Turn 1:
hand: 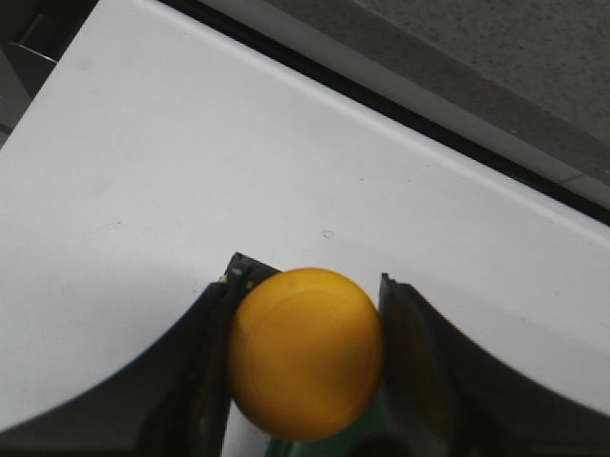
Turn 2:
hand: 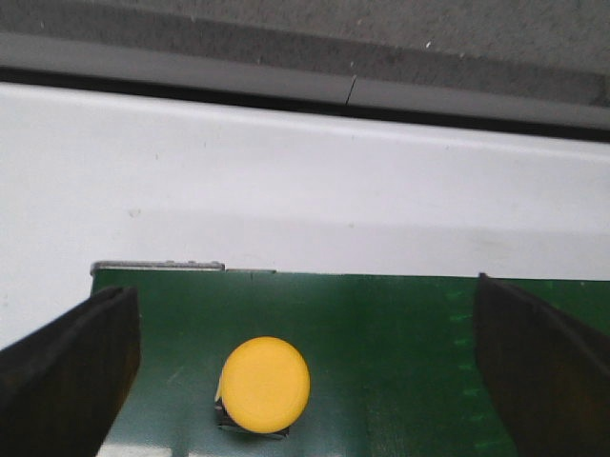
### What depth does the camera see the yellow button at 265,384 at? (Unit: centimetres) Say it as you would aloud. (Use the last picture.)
twenty centimetres

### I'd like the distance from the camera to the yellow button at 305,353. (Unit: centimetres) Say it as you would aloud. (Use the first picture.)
eleven centimetres

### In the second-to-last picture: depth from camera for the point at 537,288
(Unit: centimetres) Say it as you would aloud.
forty centimetres

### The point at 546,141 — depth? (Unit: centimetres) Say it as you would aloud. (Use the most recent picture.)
forty-nine centimetres

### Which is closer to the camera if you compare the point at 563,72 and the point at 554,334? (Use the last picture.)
the point at 554,334

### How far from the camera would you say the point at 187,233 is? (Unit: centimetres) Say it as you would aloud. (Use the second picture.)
thirty-seven centimetres

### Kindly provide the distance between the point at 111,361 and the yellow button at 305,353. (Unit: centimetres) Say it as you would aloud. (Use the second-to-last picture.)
twenty-four centimetres

